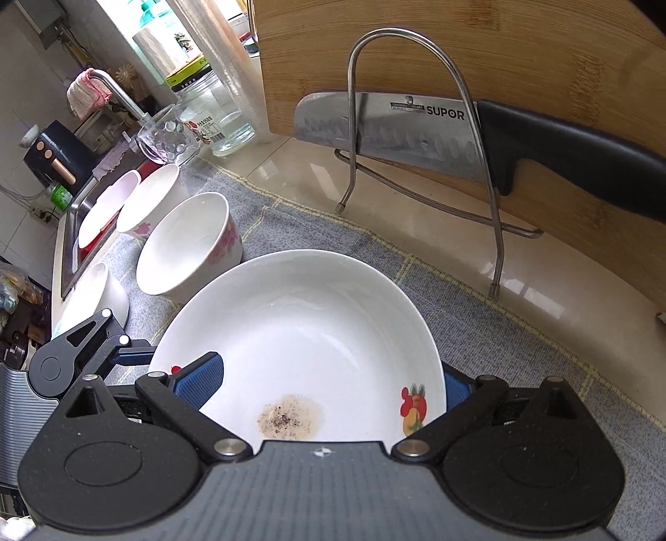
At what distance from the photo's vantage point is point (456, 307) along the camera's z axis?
185 millimetres

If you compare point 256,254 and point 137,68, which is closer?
point 256,254

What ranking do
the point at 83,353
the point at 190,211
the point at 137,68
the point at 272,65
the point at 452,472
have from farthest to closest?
the point at 137,68
the point at 190,211
the point at 272,65
the point at 83,353
the point at 452,472

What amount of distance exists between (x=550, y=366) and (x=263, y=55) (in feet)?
1.066

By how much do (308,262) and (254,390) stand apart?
0.076m

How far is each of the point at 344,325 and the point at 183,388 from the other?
86mm

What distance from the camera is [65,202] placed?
806mm

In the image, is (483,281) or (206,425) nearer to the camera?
(206,425)

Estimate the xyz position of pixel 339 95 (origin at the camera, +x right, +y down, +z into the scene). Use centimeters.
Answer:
(1.1, -12.3, 17.6)

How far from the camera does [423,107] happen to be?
0.450 ft

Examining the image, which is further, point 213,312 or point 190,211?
point 190,211

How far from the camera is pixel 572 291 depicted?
0.155 meters

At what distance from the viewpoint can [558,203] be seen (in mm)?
115

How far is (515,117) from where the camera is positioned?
99 mm

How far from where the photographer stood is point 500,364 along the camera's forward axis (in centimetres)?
15.6

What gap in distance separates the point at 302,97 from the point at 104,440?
0.252 meters

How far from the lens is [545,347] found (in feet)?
0.486

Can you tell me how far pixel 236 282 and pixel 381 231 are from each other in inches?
4.75

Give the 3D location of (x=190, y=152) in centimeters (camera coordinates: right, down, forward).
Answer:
(-22.5, -22.4, 46.0)

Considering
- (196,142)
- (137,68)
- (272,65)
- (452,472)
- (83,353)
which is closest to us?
(452,472)

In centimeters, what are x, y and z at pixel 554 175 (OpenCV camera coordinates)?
(10.7, -5.0, 10.7)

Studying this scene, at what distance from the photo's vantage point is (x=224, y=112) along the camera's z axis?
0.361m

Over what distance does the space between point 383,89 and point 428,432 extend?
0.583ft
